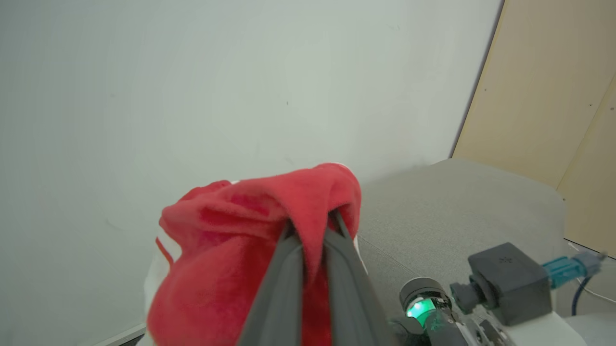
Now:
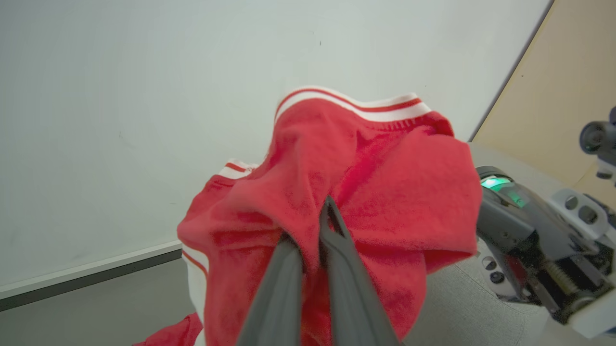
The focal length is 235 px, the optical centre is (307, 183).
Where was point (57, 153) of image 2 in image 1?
[47, 245]
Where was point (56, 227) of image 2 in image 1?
[51, 315]
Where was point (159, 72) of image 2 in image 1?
[139, 153]
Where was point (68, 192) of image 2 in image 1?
[60, 280]
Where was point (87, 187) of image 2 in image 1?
[78, 271]
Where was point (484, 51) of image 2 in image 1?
[444, 73]
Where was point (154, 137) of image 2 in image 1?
[140, 212]
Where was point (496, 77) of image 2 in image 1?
[460, 92]
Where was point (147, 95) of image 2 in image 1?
[129, 176]
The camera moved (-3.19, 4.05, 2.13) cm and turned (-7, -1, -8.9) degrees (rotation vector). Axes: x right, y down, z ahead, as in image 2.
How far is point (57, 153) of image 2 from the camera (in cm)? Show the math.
In image 1: (47, 245)
Lens distortion: too large to triangulate
Depth by eye ≈ 37.8 cm
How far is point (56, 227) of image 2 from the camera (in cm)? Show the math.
In image 1: (51, 315)
Lens distortion: too large to triangulate
Depth by eye ≈ 43.3 cm
